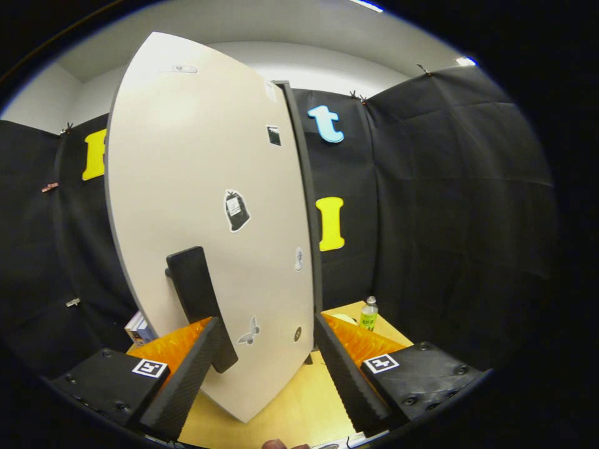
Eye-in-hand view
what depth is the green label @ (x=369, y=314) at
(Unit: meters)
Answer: From the viewpoint of this photo, the green label @ (x=369, y=314) is 0.628 meters away.
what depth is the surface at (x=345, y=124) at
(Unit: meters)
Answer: From the viewpoint of this photo, the surface at (x=345, y=124) is 1.012 meters away.
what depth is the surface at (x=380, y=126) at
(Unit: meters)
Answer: From the viewpoint of this photo, the surface at (x=380, y=126) is 1.005 meters away.
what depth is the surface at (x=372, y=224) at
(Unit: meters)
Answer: From the viewpoint of this photo, the surface at (x=372, y=224) is 1.113 meters away.
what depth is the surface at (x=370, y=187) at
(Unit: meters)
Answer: From the viewpoint of this photo, the surface at (x=370, y=187) is 1.090 meters away.
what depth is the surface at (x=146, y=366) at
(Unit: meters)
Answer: From the viewpoint of this photo, the surface at (x=146, y=366) is 0.050 meters away.
